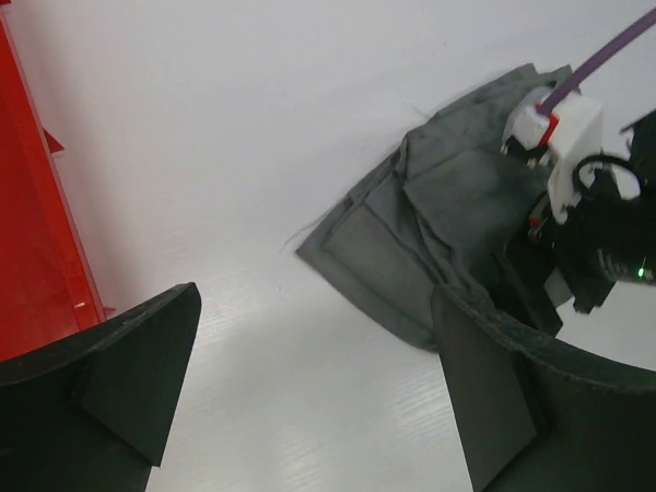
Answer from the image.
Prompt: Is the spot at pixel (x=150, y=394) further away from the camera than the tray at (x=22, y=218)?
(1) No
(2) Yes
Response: (1) No

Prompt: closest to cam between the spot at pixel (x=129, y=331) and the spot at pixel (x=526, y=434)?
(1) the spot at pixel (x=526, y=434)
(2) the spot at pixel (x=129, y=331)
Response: (1) the spot at pixel (x=526, y=434)

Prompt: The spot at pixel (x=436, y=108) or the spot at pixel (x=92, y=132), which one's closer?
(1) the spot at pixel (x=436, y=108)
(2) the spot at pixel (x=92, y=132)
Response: (2) the spot at pixel (x=92, y=132)

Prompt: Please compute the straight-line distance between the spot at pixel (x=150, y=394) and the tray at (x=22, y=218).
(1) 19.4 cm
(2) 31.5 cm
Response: (2) 31.5 cm

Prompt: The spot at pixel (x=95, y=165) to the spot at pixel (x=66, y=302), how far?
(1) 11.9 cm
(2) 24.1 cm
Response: (1) 11.9 cm

